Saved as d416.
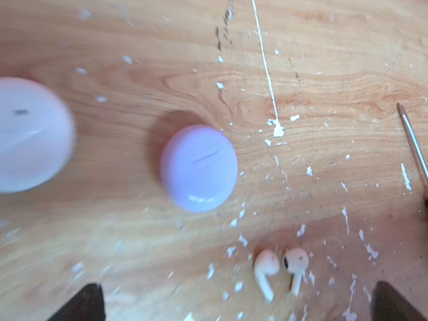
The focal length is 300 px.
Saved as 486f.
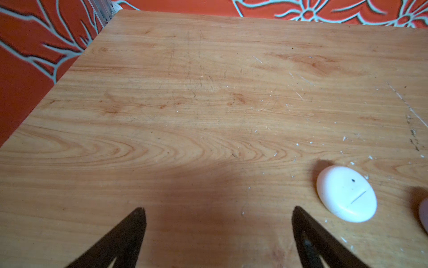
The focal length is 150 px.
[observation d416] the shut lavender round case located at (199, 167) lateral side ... left
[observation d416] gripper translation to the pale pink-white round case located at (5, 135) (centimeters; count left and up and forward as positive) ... (10.0, 2.6, 5.6)
